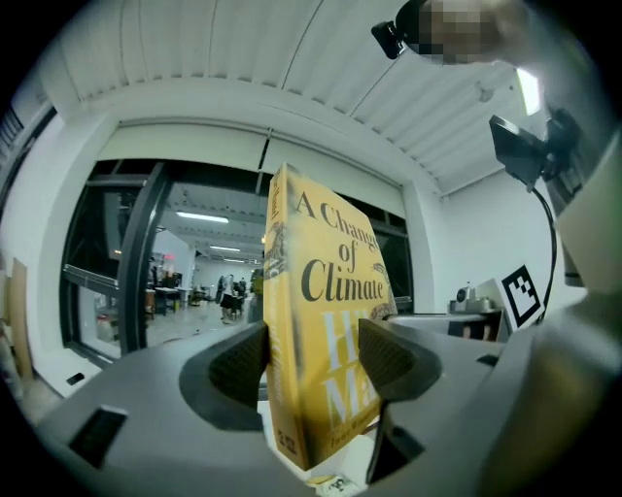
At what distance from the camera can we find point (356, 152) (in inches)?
52.23

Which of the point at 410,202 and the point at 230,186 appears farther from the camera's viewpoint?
the point at 410,202

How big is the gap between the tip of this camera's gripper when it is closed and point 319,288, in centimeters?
2.5

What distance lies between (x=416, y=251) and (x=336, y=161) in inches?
52.55

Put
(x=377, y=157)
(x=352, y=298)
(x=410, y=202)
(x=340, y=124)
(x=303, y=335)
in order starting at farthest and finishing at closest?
(x=410, y=202) > (x=377, y=157) > (x=340, y=124) > (x=352, y=298) > (x=303, y=335)

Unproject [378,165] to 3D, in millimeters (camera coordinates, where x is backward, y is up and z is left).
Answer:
(-1448, 971, -801)

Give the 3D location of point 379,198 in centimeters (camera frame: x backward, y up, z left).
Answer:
(-146.8, 56.9, -77.9)

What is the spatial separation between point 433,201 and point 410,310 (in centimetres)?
159.5

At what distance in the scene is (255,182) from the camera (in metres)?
1.28

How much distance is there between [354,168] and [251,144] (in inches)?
41.39

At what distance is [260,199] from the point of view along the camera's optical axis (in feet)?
9.07

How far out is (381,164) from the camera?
1.43 metres

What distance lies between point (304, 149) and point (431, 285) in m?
1.88

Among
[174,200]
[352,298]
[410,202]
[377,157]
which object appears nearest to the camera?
[352,298]

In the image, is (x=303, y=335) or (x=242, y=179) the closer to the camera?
(x=303, y=335)

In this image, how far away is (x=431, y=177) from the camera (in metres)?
1.76

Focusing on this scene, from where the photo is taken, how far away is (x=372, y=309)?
13.1 centimetres

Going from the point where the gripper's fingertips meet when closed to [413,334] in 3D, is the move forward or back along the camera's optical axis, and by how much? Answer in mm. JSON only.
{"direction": "back", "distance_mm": 41}

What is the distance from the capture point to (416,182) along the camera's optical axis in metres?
1.59

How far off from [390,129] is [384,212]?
0.95 meters

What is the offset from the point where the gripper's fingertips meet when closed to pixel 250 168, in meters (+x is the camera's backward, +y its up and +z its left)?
(-0.880, 0.678, 0.448)

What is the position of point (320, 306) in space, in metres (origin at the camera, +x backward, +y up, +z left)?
(-0.102, -0.041, -0.009)

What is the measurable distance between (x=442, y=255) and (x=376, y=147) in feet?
4.94

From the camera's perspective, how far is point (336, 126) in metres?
1.12

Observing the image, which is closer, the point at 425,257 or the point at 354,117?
the point at 354,117

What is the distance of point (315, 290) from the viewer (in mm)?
104

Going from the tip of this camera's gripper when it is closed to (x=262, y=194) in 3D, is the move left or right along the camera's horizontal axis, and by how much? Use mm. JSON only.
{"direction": "left", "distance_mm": 440}
